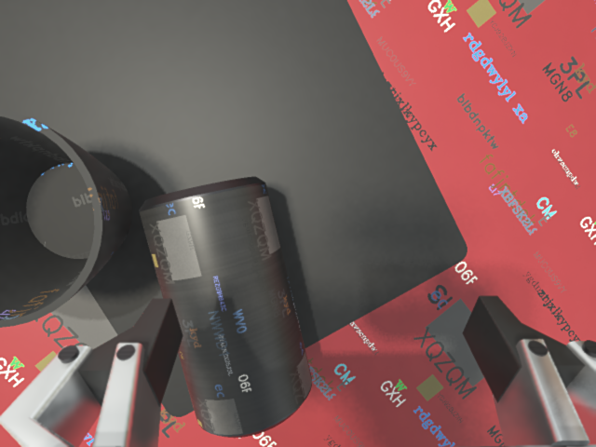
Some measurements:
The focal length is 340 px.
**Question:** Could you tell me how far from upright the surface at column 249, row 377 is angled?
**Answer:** 81 degrees

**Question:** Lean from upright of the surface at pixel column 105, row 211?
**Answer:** 7 degrees

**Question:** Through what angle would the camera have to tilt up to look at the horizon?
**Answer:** 84 degrees

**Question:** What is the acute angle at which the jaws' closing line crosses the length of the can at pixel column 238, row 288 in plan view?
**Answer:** 77 degrees

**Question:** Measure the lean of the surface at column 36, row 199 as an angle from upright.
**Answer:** 90 degrees

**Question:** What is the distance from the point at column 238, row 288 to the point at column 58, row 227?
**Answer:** 13.3 centimetres

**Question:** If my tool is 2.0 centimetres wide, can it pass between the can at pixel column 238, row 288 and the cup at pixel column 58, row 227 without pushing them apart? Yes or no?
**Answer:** No

